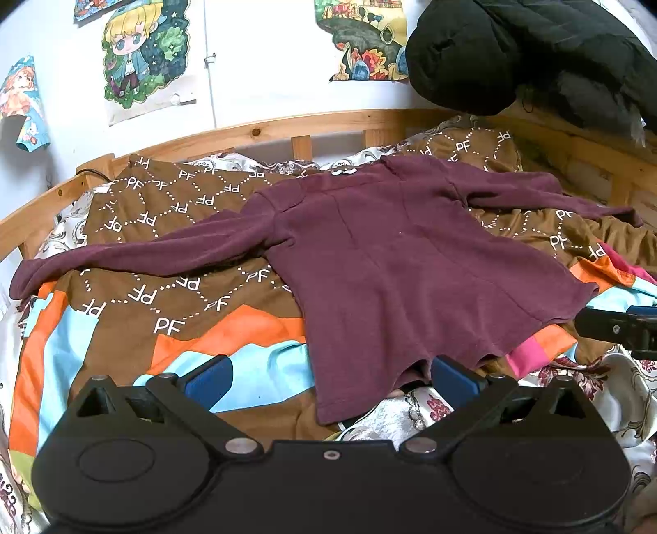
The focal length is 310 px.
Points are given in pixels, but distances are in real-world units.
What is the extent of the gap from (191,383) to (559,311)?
1.091ft

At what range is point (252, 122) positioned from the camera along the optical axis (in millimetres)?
641

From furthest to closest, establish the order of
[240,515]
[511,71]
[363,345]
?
[511,71]
[363,345]
[240,515]

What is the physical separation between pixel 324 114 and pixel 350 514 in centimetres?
76.7

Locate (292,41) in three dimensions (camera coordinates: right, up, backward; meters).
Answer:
(-0.099, 0.611, -0.596)

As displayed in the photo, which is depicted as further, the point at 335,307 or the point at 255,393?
the point at 335,307

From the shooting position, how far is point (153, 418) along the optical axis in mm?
76

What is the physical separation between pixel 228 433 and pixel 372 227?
1.459 feet

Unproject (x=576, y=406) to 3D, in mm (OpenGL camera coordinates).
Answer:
(72, -37, -64)

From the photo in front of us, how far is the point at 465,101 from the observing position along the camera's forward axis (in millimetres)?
507

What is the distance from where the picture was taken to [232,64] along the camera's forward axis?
591 mm

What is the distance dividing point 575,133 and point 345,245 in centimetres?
57.8

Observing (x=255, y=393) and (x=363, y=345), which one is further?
(x=363, y=345)

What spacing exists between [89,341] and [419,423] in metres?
0.321

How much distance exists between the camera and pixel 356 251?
428mm

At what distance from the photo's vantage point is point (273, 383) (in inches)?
9.40

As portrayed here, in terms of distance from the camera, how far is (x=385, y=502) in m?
0.043

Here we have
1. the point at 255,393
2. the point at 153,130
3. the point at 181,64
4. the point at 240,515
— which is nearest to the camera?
the point at 240,515

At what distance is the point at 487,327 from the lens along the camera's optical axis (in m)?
0.250

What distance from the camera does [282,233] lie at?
458mm

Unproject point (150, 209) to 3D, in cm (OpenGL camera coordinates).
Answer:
(-29.6, 11.9, -42.6)

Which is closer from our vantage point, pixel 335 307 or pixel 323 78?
pixel 335 307

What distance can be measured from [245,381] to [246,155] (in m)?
0.603
